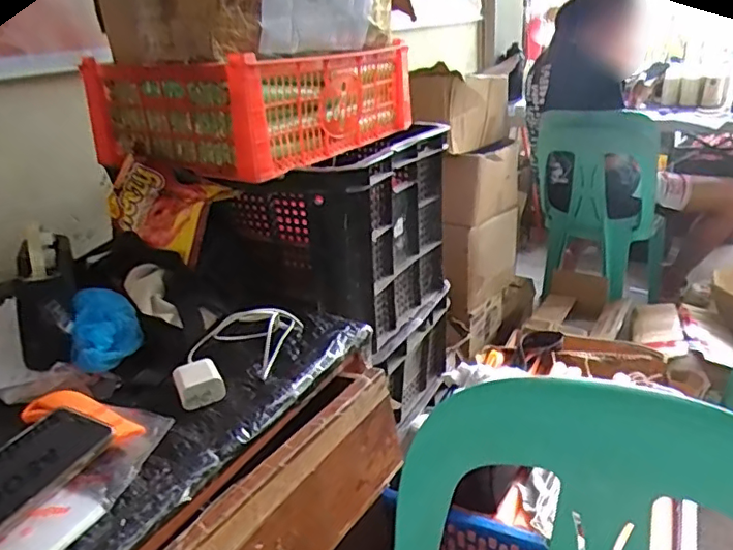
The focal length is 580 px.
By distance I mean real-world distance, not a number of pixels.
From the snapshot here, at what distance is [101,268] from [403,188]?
45.4 cm

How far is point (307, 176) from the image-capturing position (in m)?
0.77

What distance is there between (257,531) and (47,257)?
0.41 meters

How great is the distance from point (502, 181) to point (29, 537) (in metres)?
1.44

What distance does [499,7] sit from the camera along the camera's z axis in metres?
2.56

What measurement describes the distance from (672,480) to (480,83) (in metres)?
1.24

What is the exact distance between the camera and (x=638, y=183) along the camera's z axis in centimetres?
192.6

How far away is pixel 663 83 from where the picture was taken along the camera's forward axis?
7.930ft

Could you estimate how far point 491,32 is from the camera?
8.359 feet

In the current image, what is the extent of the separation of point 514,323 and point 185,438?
1.56m

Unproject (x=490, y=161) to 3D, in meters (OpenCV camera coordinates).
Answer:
(0.329, -0.300, 1.536)

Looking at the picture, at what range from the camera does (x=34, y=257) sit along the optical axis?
25.99 inches

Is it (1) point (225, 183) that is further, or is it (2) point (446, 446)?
(1) point (225, 183)

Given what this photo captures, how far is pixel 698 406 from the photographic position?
51.5 centimetres

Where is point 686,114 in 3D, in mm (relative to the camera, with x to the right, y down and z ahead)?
(1201, -602, 2168)

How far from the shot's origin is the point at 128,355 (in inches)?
24.66

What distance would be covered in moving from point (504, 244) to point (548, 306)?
0.40 metres

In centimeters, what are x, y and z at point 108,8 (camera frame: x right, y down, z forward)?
(-41.1, -42.3, 92.0)

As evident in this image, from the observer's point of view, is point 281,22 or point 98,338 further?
point 281,22

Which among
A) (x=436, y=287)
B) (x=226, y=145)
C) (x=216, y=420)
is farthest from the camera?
(x=436, y=287)

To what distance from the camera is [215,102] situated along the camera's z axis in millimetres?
759

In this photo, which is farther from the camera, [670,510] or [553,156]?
[553,156]

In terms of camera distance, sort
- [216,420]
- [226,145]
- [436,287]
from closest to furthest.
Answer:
1. [216,420]
2. [226,145]
3. [436,287]
